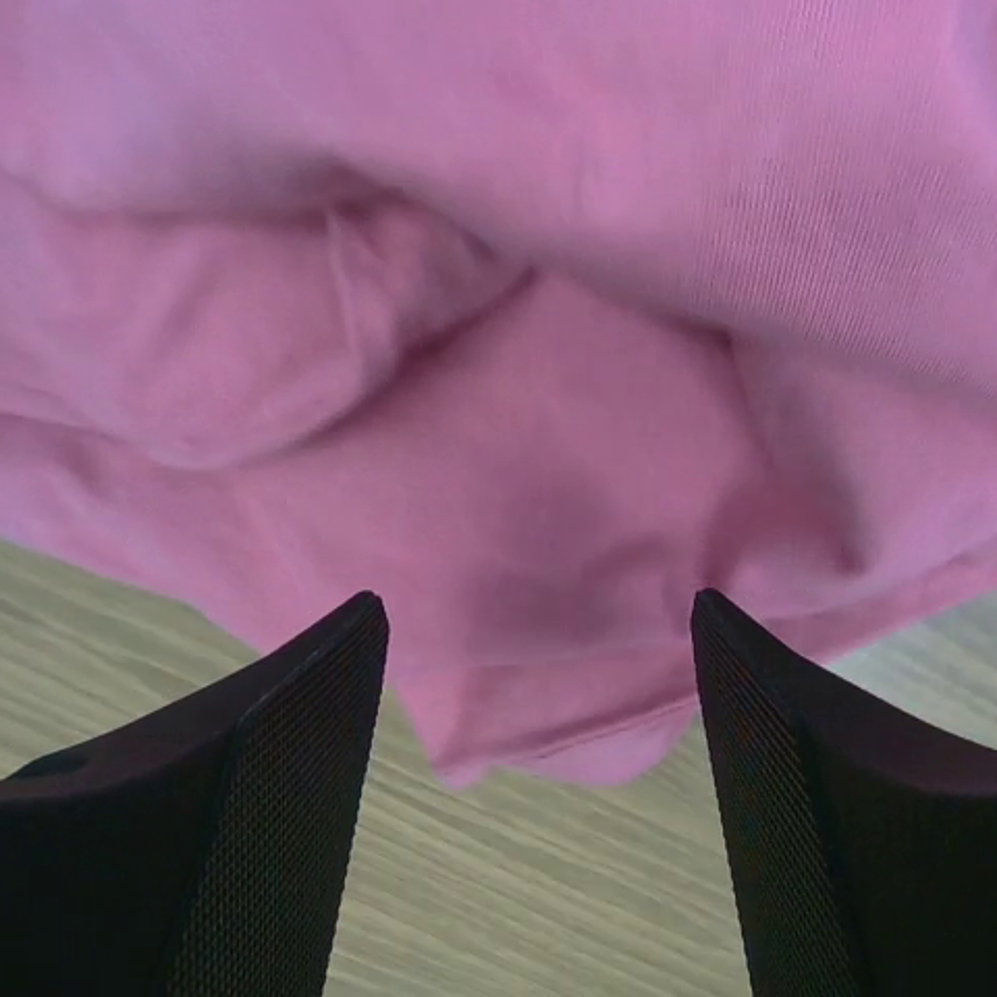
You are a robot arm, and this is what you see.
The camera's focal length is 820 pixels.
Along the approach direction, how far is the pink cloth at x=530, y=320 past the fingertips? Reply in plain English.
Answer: Along where the gripper points, the separation between its tips and the pink cloth at x=530, y=320 is 0.061m.
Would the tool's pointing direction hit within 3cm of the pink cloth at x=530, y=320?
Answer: Yes.
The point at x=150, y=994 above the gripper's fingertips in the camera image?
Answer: No.
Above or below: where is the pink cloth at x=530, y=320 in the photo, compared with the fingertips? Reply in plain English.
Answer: In the photo, the pink cloth at x=530, y=320 is above the fingertips.
